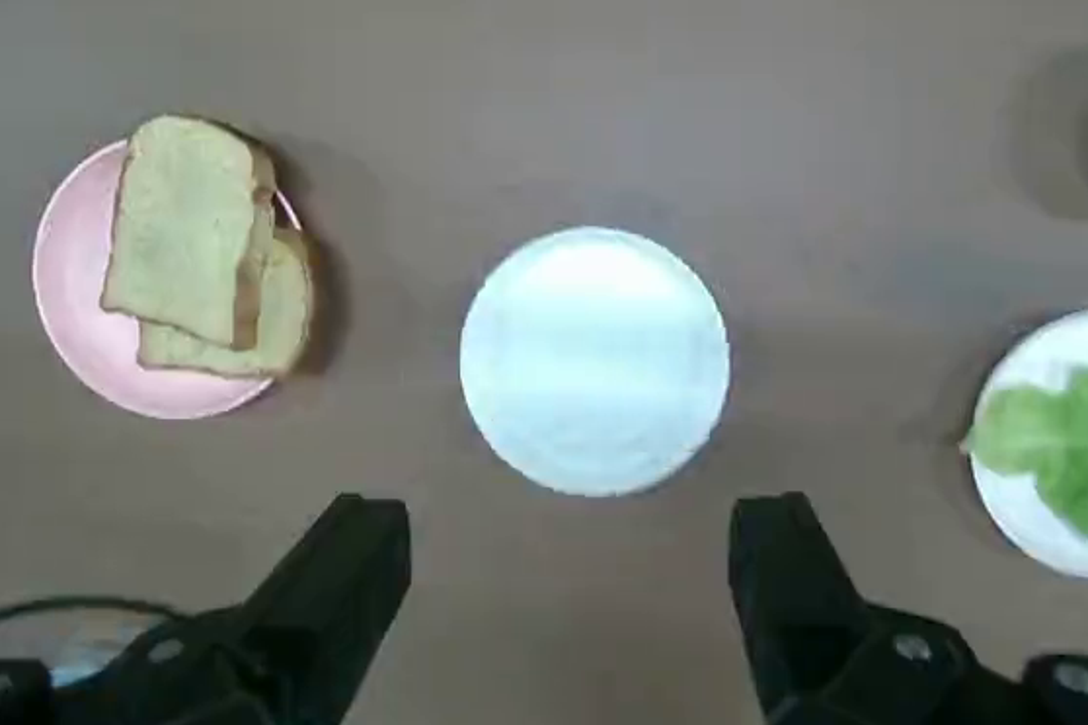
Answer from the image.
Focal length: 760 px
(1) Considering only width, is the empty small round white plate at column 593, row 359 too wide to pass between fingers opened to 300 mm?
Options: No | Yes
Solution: No
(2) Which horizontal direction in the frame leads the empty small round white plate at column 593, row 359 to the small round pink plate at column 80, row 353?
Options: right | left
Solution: left
